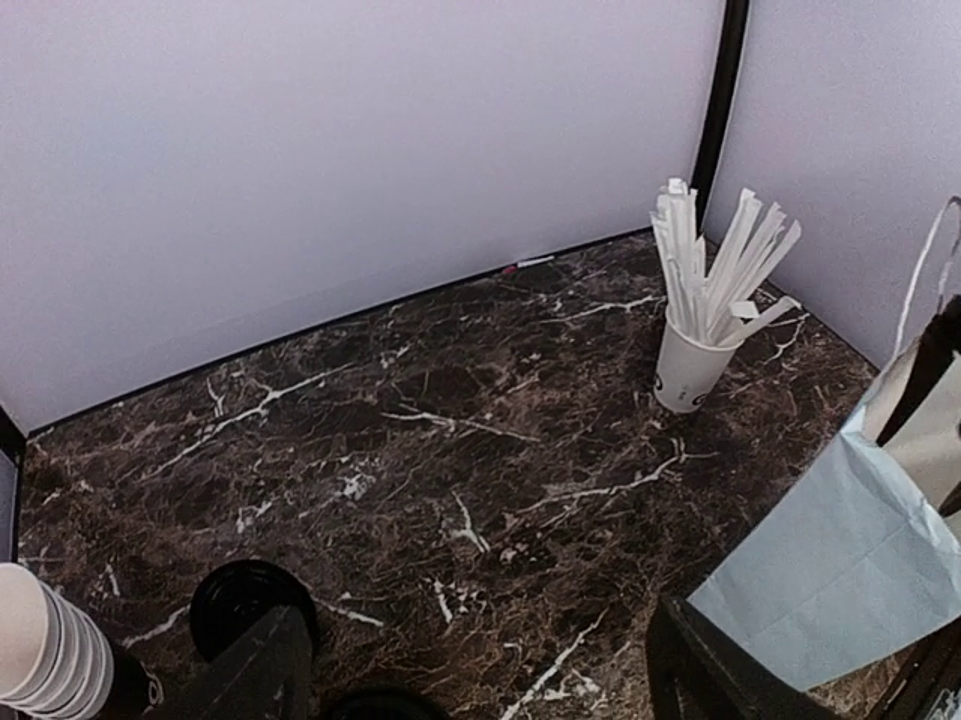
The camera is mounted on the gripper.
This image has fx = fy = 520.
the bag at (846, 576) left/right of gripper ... Right.
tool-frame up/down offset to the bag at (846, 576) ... Down: 0.099 m.
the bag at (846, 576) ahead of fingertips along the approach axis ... 0.079 m.
